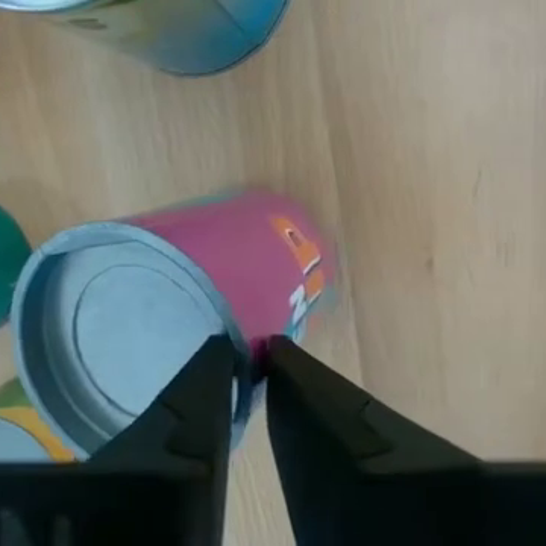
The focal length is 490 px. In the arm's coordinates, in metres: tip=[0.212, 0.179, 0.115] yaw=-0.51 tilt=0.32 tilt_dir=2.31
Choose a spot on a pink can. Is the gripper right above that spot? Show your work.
Pink can: at (213, 266)
Going straight down, the gripper lands at: (256, 353)
Offset right in the image ≈ -0.009 m
Offset up in the image ≈ 0.020 m
Image right, in the arm's axes = (cos(yaw), sin(yaw)) = (cos(-0.51), sin(-0.51)) = (0.873, -0.488)
Image up, in the arm's axes = (-sin(yaw), cos(yaw)) = (0.488, 0.873)
Move = offset right * image right + offset up * image up = -0.009 * (0.873, -0.488) + 0.020 * (0.488, 0.873) = (0.002, 0.022) m
New position = tip + move = (0.212, 0.179) + (0.002, 0.022) = (0.214, 0.201) m
Distance to move = sqrt(0.002^2 + 0.022^2) = 0.022 m
Lined up (within 0.02 m)? 0.022 >= 0.02, so no
